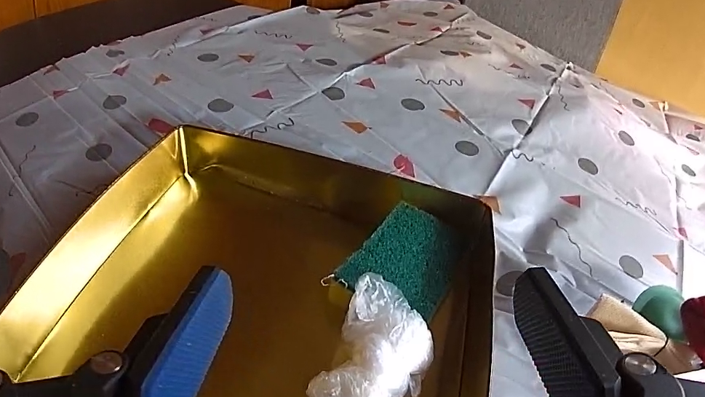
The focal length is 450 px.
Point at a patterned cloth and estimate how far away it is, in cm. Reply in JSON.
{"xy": [607, 189], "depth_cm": 50.1}
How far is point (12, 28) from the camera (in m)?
0.61
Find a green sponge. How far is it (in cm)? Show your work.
Position in the image: (412, 248)
Opposite edges: (366, 241), (449, 276)
Apparent size = sqrt((449 - 366)^2 + (276 - 241)^2) = 90 px
Physical size: about 6.4 cm
Depth = focal length * physical size / apparent size = 450 * 6.4 / 90 = 32.0 cm
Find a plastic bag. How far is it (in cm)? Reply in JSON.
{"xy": [388, 336], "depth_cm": 23.8}
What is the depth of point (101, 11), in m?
0.71
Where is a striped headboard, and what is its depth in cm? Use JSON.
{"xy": [631, 1], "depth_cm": 83.3}
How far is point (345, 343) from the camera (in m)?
0.26
